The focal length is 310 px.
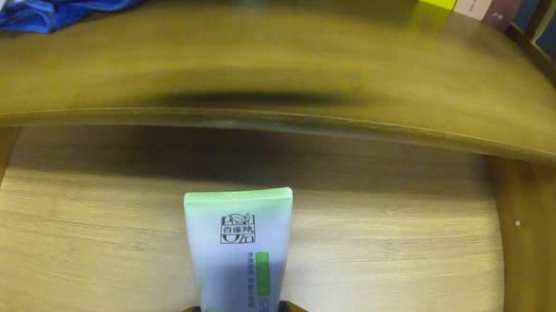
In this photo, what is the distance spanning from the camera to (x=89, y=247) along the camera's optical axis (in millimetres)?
208

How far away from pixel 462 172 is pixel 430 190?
5.4 centimetres

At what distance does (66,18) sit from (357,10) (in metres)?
0.225

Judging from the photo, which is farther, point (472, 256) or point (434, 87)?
point (472, 256)

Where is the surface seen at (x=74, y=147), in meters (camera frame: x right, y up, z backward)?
(-0.193, 0.015, -0.251)

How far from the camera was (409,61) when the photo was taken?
18.0cm

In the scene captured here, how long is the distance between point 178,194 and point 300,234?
0.341 ft

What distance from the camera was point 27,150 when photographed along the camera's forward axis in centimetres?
24.3

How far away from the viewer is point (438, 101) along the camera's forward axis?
16.1 centimetres

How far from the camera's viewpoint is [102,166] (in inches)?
9.58

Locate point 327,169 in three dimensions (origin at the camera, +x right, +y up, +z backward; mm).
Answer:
(43, -13, -264)

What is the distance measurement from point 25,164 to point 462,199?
1.430 ft

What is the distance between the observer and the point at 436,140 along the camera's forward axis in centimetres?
15.1

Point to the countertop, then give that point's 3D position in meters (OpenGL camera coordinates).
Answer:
[251, 75], at (-0.013, 0.049, -0.158)

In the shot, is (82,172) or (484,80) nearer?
(484,80)

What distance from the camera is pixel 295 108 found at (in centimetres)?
14.7

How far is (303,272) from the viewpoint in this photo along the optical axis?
0.214m
